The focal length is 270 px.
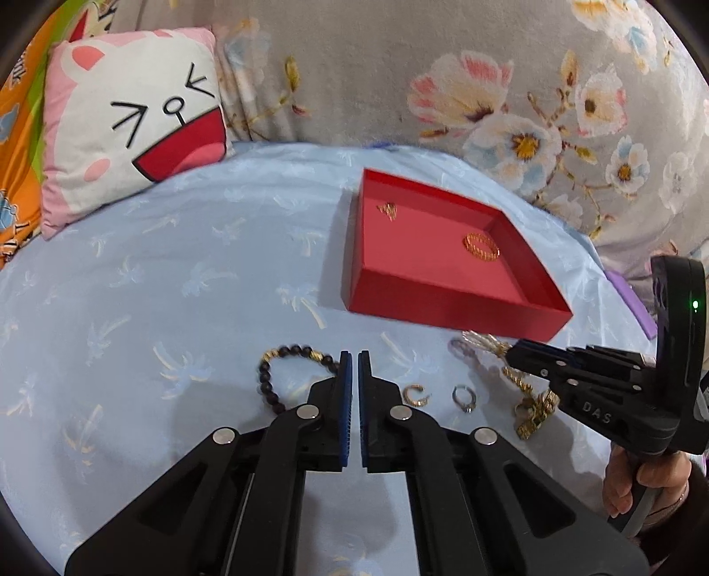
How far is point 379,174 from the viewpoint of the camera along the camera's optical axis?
37.4cm

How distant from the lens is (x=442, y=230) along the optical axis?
383 millimetres

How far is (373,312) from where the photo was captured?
0.739 feet

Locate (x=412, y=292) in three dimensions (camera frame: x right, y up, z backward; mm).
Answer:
(45, -3, -208)

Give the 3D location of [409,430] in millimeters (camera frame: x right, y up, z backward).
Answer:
(16, -41, -69)

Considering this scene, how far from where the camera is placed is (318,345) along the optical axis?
19.6cm

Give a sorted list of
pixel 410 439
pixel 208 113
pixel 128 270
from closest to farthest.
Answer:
pixel 410 439, pixel 128 270, pixel 208 113

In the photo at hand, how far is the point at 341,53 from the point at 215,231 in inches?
14.75

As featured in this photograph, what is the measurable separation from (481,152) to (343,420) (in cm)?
56.3

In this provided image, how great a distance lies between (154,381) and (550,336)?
0.369 meters

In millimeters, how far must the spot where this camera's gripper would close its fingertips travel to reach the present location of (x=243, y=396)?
80

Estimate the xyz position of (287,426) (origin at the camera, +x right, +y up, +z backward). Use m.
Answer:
(-0.020, -0.040, -0.070)

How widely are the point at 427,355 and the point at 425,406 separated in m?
0.047

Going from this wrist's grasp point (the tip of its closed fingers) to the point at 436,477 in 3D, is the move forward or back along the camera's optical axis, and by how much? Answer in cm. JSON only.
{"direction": "back", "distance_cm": 8.1}

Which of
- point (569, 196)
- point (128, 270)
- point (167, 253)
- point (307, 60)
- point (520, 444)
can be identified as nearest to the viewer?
point (520, 444)

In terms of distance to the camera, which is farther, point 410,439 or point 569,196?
point 569,196

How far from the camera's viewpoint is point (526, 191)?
0.509 meters

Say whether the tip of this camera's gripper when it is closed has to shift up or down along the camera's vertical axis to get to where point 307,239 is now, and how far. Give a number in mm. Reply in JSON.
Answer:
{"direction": "up", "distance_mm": 88}

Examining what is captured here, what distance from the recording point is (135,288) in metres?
0.183

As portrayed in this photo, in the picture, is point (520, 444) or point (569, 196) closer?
point (520, 444)

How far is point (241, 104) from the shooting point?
1.395 ft

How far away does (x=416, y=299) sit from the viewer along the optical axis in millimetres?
214

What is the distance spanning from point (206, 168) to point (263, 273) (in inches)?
9.62

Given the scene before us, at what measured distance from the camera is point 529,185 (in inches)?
19.40

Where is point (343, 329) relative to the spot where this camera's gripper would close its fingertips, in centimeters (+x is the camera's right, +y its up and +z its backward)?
(-0.8, 0.2, -8.2)

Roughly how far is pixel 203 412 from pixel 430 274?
0.254m
